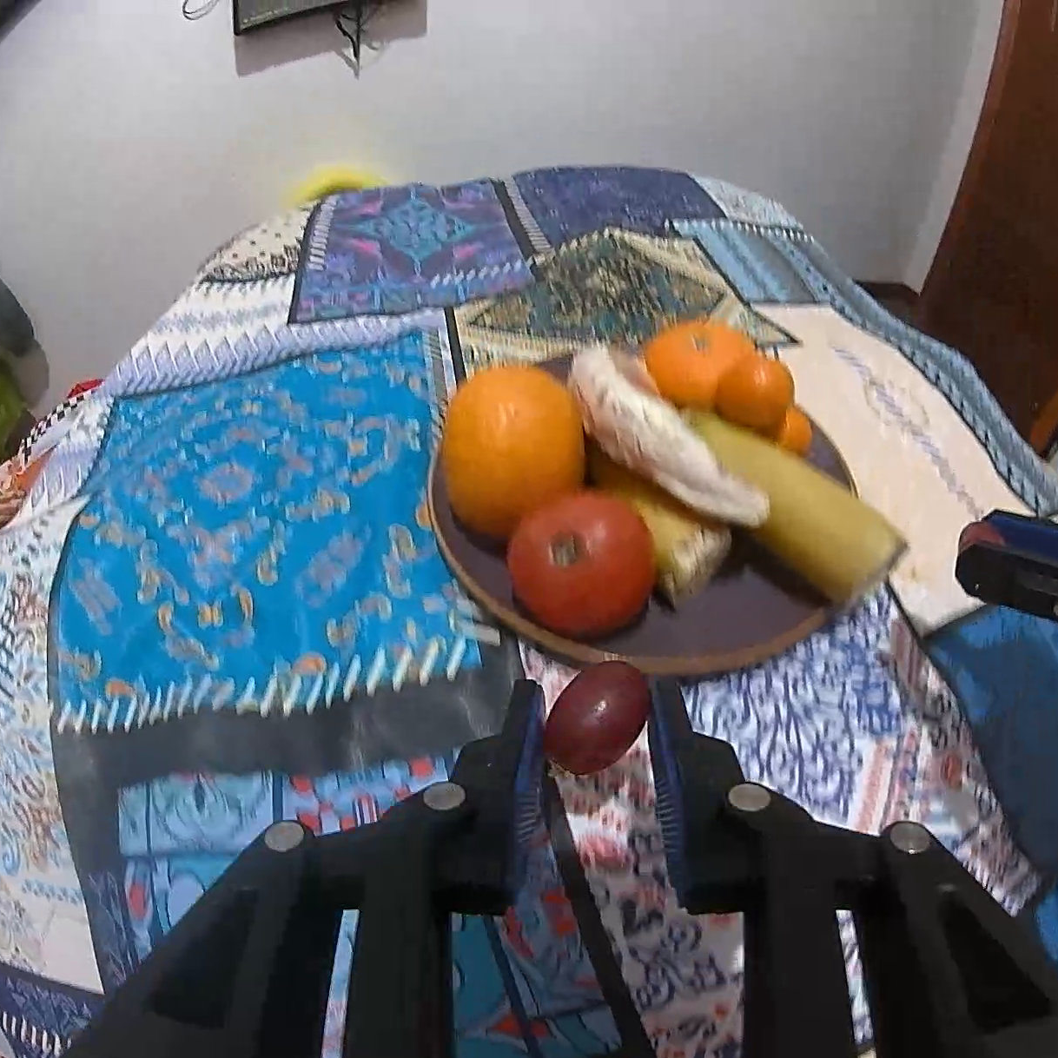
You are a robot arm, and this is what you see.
To tow the brown plate at pixel column 755, row 609 closer to the centre of the photo, which side of it should the rope be tied to, left or right?
Answer:
left
After exchanging the two side halves of this picture, would the left half contain the part of the brown plate at pixel column 755, row 609?
Answer:
yes
